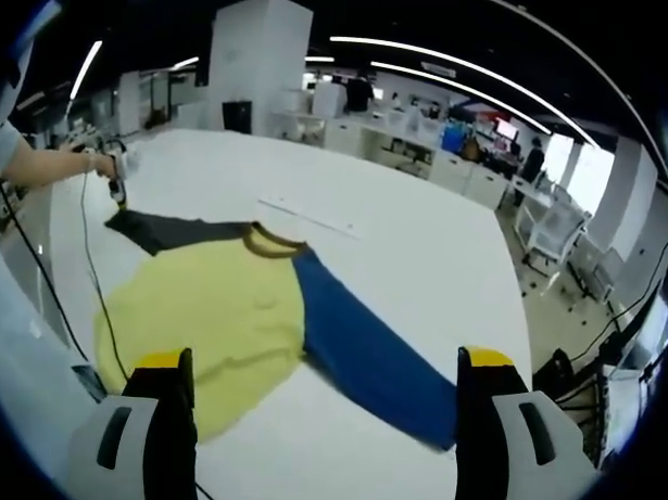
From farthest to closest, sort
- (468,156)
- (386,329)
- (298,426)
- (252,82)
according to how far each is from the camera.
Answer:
(252,82) > (468,156) > (386,329) > (298,426)

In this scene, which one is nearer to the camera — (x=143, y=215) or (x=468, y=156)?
(x=143, y=215)

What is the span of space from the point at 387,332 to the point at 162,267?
40.7cm

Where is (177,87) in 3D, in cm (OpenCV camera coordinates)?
(-403.0, -430.5, 381.9)

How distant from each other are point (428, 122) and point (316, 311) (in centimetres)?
230.7

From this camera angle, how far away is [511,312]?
0.39 metres

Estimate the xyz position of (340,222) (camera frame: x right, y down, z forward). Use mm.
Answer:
(16, -66, 554)

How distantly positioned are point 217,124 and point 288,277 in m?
3.32

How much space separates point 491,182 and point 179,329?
2446mm

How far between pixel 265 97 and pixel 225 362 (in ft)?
10.06

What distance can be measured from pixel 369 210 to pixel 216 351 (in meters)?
0.51

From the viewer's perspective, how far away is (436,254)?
1.699 feet

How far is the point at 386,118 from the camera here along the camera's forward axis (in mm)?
2025

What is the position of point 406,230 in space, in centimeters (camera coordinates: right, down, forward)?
(18.9, -5.1, 57.7)

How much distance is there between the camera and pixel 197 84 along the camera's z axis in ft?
7.75

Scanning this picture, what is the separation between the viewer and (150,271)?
0.32 meters

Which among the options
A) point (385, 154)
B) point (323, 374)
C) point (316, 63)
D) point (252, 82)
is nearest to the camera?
point (323, 374)

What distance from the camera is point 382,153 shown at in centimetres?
399.0

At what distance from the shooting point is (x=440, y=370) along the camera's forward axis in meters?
0.29

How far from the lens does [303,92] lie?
2.20 meters

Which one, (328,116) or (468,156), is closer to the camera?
(468,156)

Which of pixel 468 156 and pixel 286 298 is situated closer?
pixel 286 298

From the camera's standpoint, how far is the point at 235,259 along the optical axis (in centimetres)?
39.8
